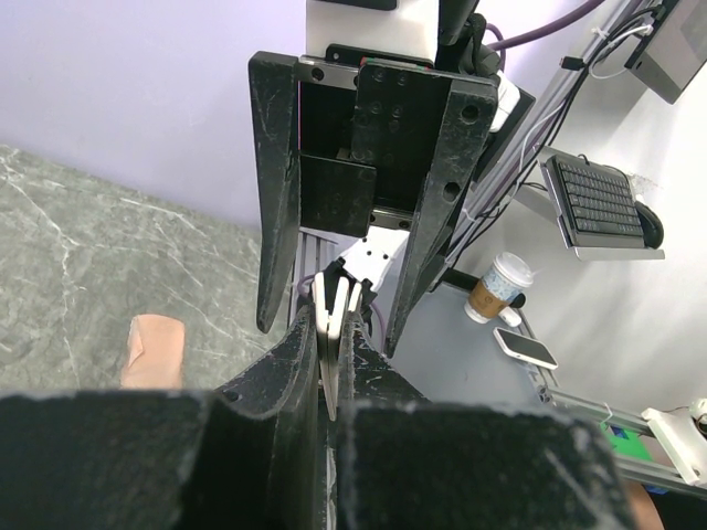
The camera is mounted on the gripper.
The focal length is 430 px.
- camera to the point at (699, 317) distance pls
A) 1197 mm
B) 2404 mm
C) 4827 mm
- A
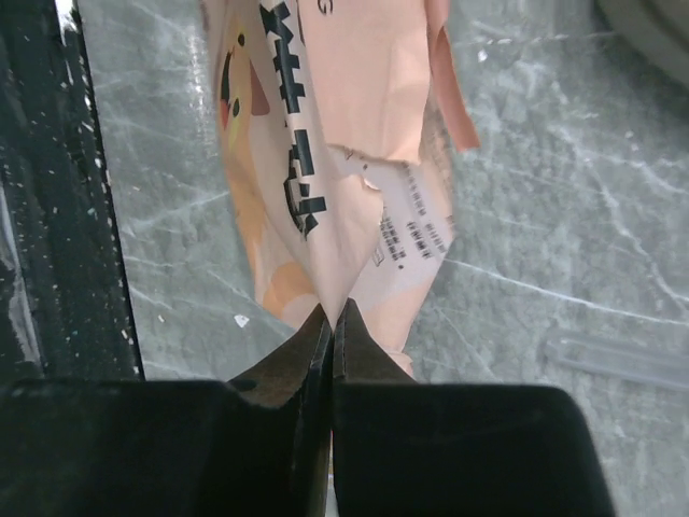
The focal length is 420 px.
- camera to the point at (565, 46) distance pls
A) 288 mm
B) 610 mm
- A
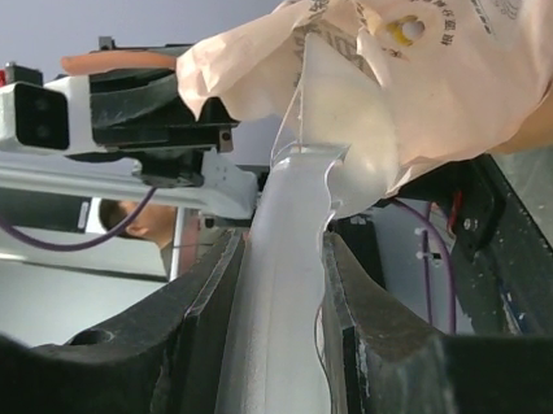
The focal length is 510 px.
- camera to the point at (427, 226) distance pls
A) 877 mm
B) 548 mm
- B
